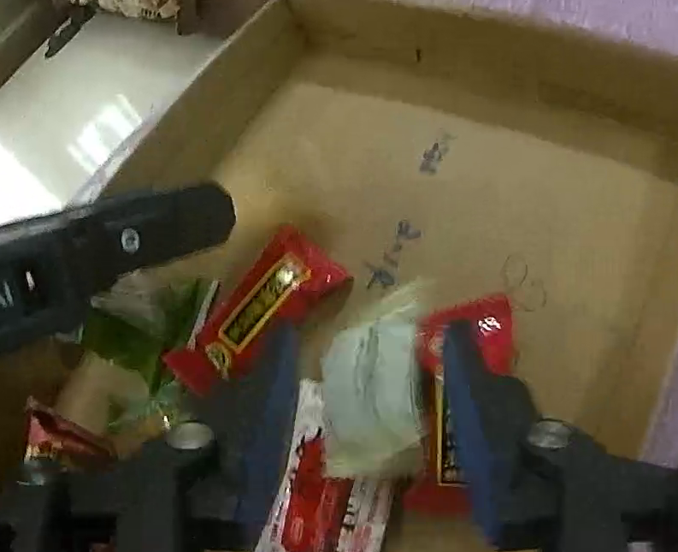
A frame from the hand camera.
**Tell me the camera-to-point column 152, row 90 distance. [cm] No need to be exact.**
Estimated at 166 cm.

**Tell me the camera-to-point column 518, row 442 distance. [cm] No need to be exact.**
Estimated at 8 cm.

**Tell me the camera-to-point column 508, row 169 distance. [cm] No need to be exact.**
Estimated at 18 cm.

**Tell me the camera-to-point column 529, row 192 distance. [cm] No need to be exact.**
Estimated at 18 cm.

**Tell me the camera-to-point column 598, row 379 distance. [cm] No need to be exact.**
Estimated at 14 cm.

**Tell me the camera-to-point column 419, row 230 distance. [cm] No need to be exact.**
Estimated at 18 cm.

